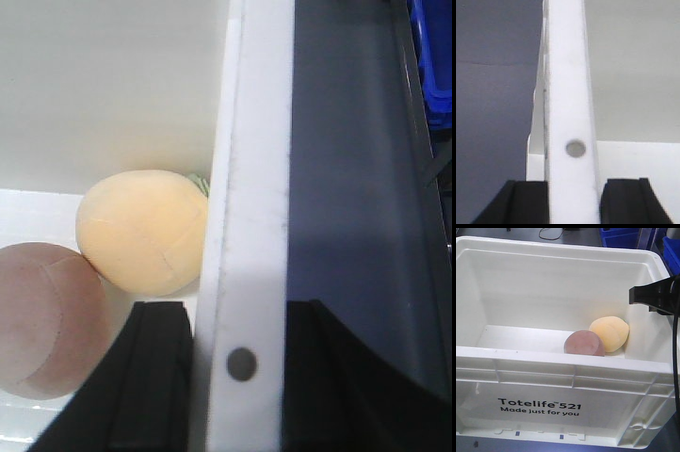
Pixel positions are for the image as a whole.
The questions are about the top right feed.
How far are the spot at pixel (x=609, y=143) and the spot at pixel (x=565, y=55) from each other?
Options: 385 millimetres | 633 millimetres | 1713 millimetres | 1041 millimetres
385 millimetres

Which one is deeper in the image, the spot at pixel (x=502, y=213) or the spot at pixel (x=593, y=76)?
Options: the spot at pixel (x=502, y=213) | the spot at pixel (x=593, y=76)
the spot at pixel (x=593, y=76)

Which is nearer to us in this shot, the spot at pixel (x=678, y=139) or the spot at pixel (x=593, y=188)?
Options: the spot at pixel (x=678, y=139) | the spot at pixel (x=593, y=188)
the spot at pixel (x=593, y=188)

Which is further into the scene, the spot at pixel (x=609, y=143) or the spot at pixel (x=565, y=55)?
Options: the spot at pixel (x=609, y=143) | the spot at pixel (x=565, y=55)
the spot at pixel (x=609, y=143)

Let me know the depth of the spot at pixel (x=678, y=194).
Options: 446 millimetres | 787 millimetres | 143 millimetres | 253 millimetres
446 millimetres

How much is the distance from the spot at pixel (x=593, y=76) to the spot at pixel (x=593, y=188)?
Options: 132 millimetres | 340 millimetres | 82 millimetres | 212 millimetres
212 millimetres

